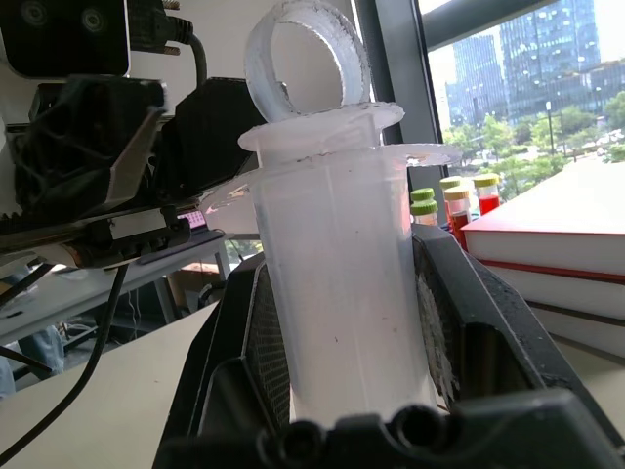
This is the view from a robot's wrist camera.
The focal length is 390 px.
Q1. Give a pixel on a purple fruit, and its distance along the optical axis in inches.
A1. no purple fruit in this image

Q2. Find the distance between pixel (192, 187) and the camera. A rough figure will do.
A2. 6 inches

Q3. Along the viewing direction, how far away is the syringe barrel at (343, 292)? A rough figure will do.
A3. 3 inches

Q4. From the camera's point of view, which is nearer: pixel (445, 261) or pixel (606, 362)?
A4. pixel (445, 261)

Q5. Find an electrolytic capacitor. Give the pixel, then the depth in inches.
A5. can't see any electrolytic capacitor

